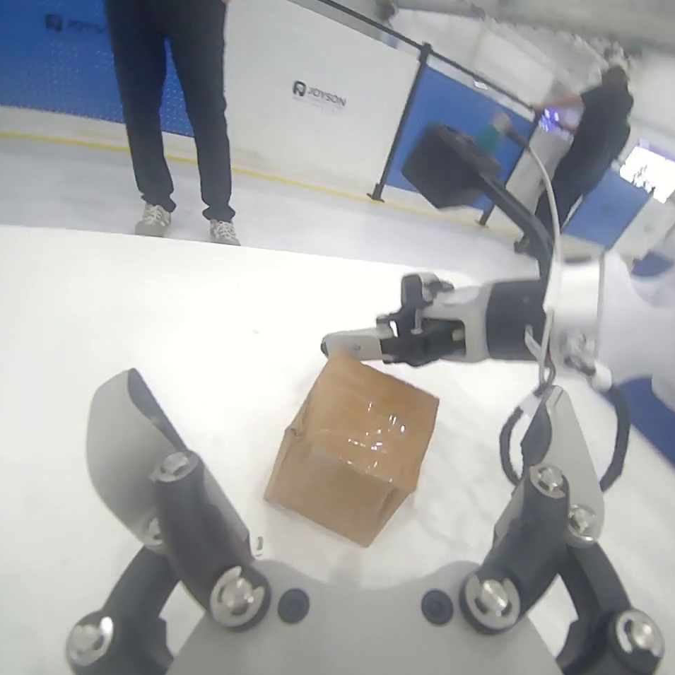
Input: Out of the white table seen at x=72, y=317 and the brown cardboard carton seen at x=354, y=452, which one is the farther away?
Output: white table
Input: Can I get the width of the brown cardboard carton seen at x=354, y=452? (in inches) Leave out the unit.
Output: 2.9
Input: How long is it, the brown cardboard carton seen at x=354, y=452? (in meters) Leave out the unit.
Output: 0.107
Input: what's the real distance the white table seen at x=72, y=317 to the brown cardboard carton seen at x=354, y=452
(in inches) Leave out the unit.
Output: 10.9
